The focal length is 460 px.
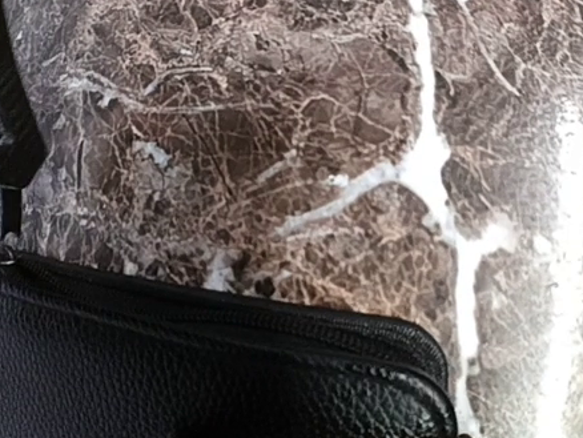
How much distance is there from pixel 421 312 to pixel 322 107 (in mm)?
63

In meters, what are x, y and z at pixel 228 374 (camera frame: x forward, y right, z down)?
(0.090, -0.013, 0.032)

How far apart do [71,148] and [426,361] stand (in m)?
0.14

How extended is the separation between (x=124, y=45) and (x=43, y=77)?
42 millimetres

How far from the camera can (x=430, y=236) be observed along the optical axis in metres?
0.12

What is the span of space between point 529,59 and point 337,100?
5.8 cm

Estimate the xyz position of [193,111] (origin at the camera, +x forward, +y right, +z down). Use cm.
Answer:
(14.0, -3.1, -3.4)

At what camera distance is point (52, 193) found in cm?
15.2

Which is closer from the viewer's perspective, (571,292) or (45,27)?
(571,292)

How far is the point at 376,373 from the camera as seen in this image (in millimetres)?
83

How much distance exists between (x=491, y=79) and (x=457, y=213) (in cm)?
4.0

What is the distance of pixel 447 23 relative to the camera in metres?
0.12

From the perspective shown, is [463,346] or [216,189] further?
[216,189]

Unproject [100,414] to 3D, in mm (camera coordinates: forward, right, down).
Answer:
(97, -46, 47)

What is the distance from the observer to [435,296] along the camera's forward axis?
0.11 metres

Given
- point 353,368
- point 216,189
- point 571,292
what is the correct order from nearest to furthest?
point 353,368
point 571,292
point 216,189

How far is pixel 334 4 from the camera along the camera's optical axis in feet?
0.43

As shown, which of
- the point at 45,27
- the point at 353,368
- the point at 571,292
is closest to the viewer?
the point at 353,368

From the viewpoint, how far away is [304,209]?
0.13 meters

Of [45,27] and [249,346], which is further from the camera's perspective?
[45,27]

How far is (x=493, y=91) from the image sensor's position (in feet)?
0.38

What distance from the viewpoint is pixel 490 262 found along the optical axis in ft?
0.37

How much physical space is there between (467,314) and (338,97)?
0.07 meters
